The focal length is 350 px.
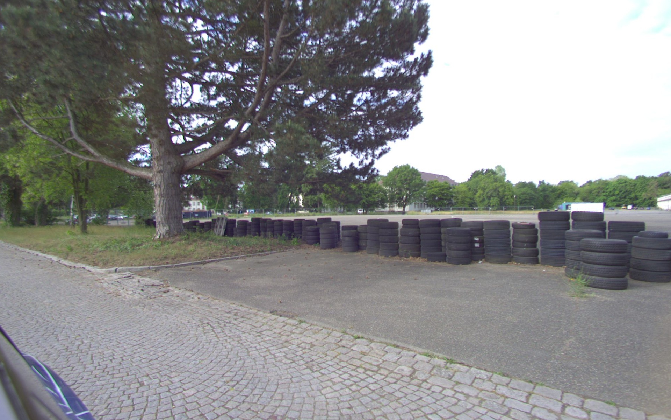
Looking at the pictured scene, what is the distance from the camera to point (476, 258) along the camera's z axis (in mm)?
9381

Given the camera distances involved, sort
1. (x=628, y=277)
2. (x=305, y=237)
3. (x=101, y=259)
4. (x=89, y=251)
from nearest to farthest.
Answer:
(x=628, y=277) < (x=101, y=259) < (x=89, y=251) < (x=305, y=237)

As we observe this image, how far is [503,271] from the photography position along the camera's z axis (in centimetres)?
800

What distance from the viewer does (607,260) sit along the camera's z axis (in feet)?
19.4

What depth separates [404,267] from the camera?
9.06 m

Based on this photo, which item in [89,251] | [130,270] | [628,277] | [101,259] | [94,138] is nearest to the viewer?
[628,277]

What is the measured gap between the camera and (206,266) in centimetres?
986

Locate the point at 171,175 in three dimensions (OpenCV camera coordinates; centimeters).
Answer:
(-606, -121, 1325)

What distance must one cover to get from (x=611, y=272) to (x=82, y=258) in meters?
13.9

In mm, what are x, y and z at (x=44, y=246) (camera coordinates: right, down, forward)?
(-12628, 1622, 15391)

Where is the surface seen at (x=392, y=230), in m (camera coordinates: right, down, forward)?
(1.99, 0.66, 11.11)

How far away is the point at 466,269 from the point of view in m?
8.55

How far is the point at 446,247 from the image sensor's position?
10.1 m

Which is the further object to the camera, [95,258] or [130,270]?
[95,258]

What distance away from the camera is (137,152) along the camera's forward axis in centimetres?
1937

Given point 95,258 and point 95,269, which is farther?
point 95,258

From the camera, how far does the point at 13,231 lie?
86.3ft

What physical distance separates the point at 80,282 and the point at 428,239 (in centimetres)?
900

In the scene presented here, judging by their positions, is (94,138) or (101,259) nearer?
(101,259)

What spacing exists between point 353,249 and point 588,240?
280 inches

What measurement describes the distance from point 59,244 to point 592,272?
18.5 m

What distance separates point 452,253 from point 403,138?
6496mm

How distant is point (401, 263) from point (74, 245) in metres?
13.8
